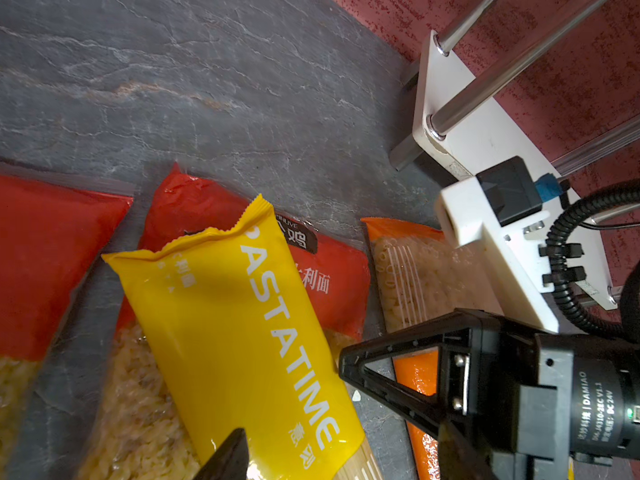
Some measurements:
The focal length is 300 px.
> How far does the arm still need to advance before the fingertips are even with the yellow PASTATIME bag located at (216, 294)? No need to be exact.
About 6 cm.
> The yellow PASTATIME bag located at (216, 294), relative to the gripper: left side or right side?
Left.
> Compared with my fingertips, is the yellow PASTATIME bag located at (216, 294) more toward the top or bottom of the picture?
Top.
